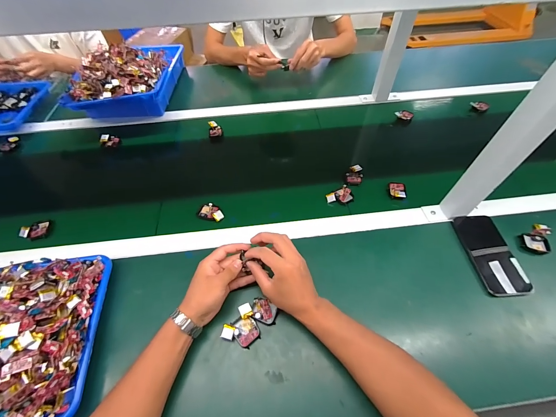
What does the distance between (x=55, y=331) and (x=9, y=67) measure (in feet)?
2.93

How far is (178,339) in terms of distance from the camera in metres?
0.37

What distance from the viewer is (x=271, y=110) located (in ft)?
2.59

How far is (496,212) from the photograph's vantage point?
116.7cm

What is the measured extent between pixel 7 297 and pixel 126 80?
0.53 m

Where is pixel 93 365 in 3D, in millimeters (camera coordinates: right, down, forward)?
(-272, 231, 381)

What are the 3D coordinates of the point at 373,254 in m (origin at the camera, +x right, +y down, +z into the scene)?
(0.179, 0.086, 0.482)

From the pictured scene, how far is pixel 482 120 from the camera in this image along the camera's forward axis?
752mm

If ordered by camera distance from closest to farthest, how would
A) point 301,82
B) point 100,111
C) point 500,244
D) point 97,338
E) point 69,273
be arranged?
1. point 97,338
2. point 69,273
3. point 500,244
4. point 100,111
5. point 301,82

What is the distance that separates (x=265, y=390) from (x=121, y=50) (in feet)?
2.94

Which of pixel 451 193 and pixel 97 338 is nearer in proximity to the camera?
pixel 97 338

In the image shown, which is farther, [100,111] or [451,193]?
[100,111]

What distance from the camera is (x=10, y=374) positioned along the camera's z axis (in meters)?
0.34

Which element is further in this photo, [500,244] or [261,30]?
[261,30]

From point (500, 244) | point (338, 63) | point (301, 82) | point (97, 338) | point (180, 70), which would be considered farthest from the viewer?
point (301, 82)

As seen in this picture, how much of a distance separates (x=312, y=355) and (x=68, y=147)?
134.6 cm

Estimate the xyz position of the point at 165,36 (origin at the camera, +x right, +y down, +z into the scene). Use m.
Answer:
(-0.877, -1.347, 2.024)

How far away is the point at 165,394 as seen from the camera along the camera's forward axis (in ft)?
1.16

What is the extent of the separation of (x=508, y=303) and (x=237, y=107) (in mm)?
779

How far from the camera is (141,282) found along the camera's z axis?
1.556ft

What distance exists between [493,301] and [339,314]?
0.28 m

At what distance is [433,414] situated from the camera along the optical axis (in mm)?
297

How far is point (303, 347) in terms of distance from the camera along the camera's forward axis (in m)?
0.41
